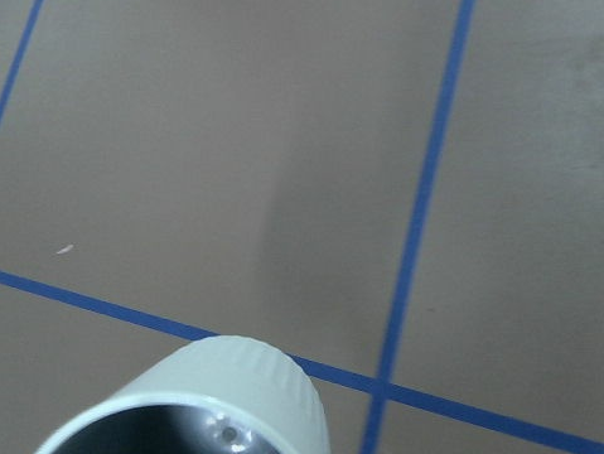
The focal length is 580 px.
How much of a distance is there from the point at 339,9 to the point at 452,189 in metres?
0.17

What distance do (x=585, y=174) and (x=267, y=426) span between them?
30.9cm

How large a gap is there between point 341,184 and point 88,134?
0.23m

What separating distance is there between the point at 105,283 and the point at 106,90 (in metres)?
0.17

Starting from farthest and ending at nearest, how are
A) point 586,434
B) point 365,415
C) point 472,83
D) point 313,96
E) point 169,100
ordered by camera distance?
1. point 169,100
2. point 313,96
3. point 472,83
4. point 365,415
5. point 586,434

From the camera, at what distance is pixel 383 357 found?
380mm

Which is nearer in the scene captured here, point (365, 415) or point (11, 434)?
point (365, 415)

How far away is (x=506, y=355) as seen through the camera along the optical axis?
0.36m

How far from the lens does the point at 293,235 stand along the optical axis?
0.42 meters

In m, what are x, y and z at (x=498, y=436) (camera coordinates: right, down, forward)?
(0.116, 0.124, 0.350)

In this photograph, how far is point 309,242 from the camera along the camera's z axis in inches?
16.24

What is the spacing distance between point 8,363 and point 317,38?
0.36 metres

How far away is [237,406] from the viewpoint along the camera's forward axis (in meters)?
0.14

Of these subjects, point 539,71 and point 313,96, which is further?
point 313,96

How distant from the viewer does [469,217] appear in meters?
0.39

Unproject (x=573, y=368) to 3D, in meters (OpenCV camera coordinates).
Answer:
(0.159, 0.083, 0.348)

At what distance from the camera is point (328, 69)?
44.1 centimetres

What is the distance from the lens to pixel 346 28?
445 mm

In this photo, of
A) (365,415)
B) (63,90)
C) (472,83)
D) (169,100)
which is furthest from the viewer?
(63,90)

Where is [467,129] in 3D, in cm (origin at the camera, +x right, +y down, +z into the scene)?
(11.2, -6.7, 40.0)

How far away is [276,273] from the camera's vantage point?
0.41 metres

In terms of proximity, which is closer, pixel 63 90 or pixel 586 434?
pixel 586 434

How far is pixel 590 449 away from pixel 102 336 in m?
0.34
